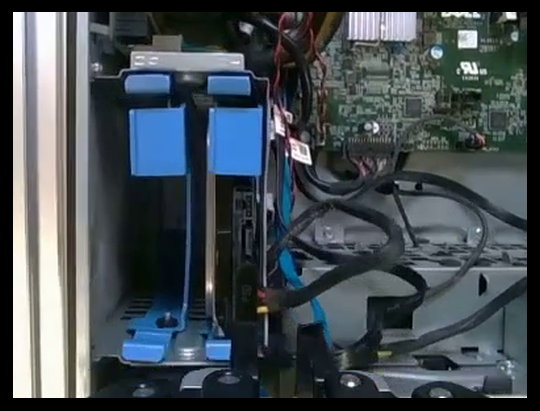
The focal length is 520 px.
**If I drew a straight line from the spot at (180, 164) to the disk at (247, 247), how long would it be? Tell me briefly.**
Roughly 4.3 cm.

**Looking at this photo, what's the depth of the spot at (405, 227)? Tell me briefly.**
37.0 cm or so.

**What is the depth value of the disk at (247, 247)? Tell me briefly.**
The camera is 21.3 cm from the disk at (247, 247).

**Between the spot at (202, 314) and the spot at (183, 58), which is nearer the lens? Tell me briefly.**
Closer: the spot at (183, 58)

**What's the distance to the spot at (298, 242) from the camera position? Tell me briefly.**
It's about 26.0 cm away.

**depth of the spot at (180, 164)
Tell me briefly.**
Depth: 20.2 cm.

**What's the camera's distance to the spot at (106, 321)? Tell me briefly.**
Somewhere near 22.7 cm.

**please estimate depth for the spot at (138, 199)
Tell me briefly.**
29.3 cm, roughly.

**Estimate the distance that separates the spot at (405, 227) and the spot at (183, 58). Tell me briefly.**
I get 22.6 cm.

